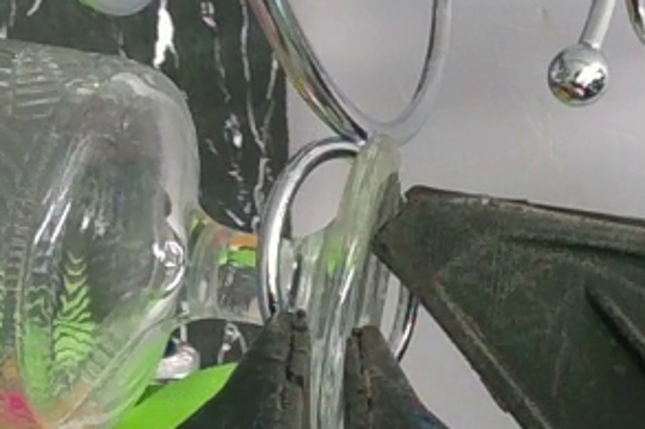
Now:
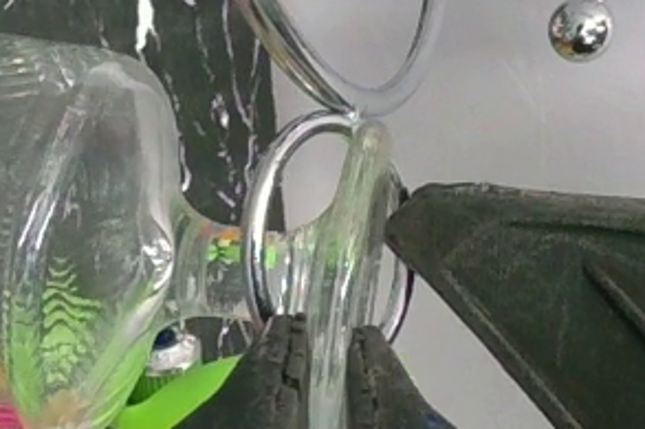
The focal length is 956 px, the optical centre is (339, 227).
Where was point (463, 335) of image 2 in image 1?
[456, 368]
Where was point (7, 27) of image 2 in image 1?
[30, 35]
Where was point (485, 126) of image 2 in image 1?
[488, 164]
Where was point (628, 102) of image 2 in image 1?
[627, 149]
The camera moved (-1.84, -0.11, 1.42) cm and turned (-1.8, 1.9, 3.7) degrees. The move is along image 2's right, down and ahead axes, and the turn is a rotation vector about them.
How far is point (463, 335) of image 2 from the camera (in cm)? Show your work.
In image 1: (456, 368)
Lens distortion: small
Without the rotation = (456, 368) rotated by (1.8, -1.9, -3.7) degrees = (431, 330)
Parallax in x = 431 − 463 = -32 px
Pixels from centre = 431 − 339 = 92 px
Depth = (focal length × move right − pixels from centre × move ahead) / parallax = (956 × (-1.84) − 92 × 1.42) / (-32) = (-1759.04 − 130.64) / (-32) = -1889.68 / (-32) = 59.1 cm
